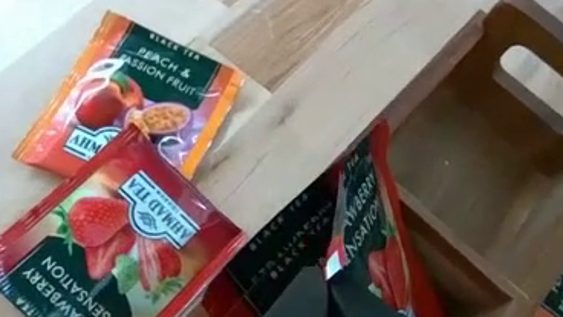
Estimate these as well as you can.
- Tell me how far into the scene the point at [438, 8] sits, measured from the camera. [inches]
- Maybe 10.1 inches.
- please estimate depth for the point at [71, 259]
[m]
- It's 0.176 metres away.
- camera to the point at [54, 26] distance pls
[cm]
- It's roughly 22.3 centimetres from the lens.
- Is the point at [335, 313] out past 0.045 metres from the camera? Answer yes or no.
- Yes
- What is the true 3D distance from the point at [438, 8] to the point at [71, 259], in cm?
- 20.7 centimetres
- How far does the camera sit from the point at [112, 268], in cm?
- Its depth is about 17.7 centimetres.
